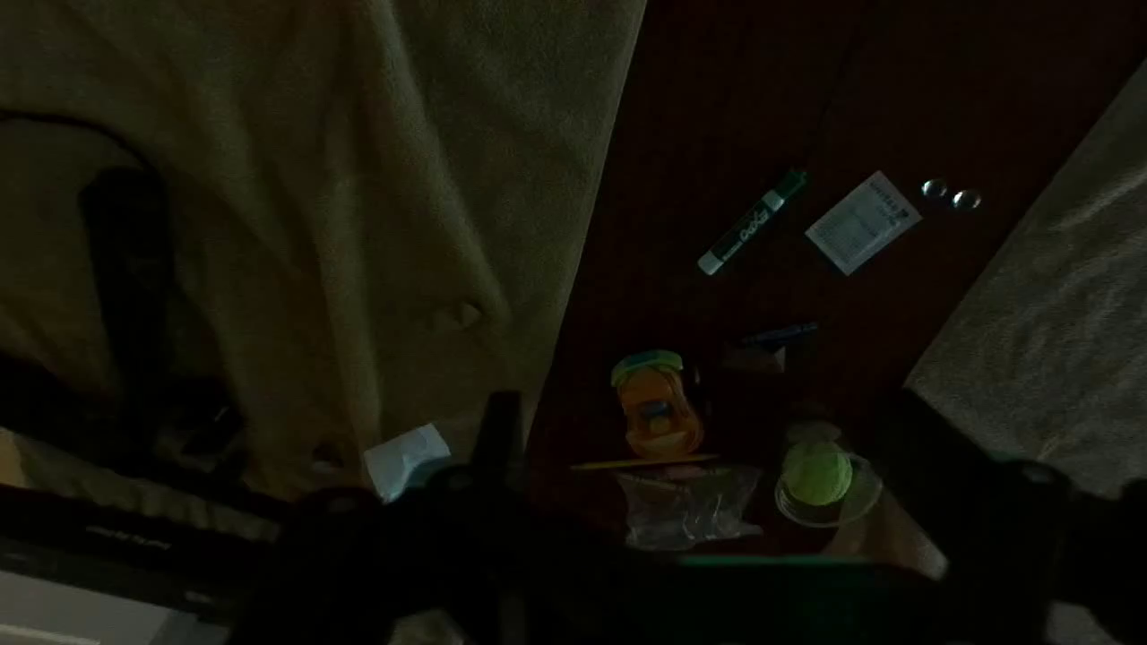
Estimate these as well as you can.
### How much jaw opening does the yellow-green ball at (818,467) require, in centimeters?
Just about 6.2 centimeters.

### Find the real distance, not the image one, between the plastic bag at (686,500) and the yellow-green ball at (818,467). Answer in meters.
The distance is about 0.175 meters.

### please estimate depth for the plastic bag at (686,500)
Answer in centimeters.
Its depth is about 73.9 centimeters.

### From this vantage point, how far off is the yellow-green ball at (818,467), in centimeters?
Somewhere near 61.1 centimeters.

